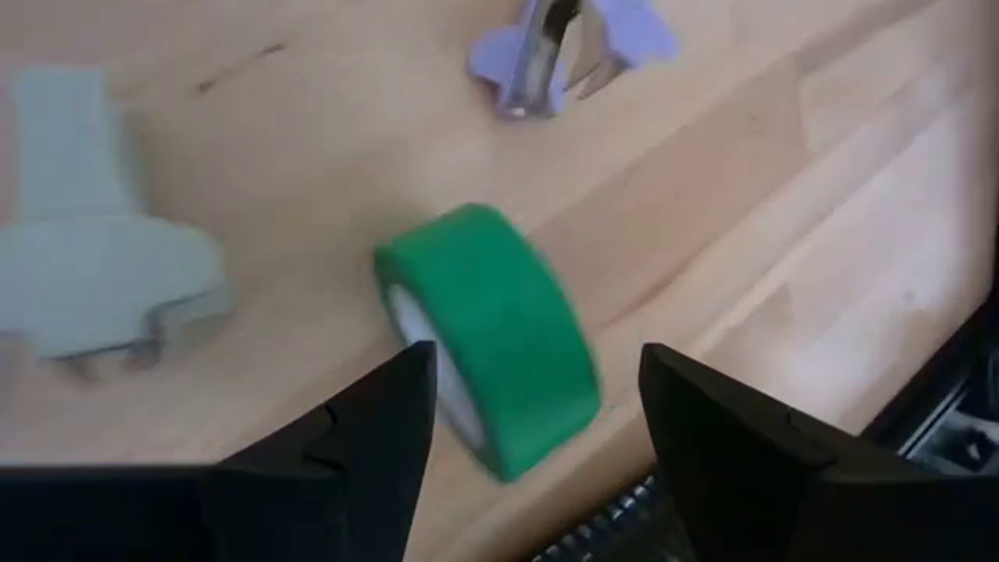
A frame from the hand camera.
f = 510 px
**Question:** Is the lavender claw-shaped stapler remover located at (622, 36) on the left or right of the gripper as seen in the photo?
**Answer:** right

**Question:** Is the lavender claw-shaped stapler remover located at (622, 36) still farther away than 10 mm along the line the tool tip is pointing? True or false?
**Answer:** true

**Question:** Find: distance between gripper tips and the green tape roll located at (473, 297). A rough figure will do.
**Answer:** 1 in

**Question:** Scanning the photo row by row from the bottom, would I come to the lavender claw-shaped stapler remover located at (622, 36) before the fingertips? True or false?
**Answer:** false

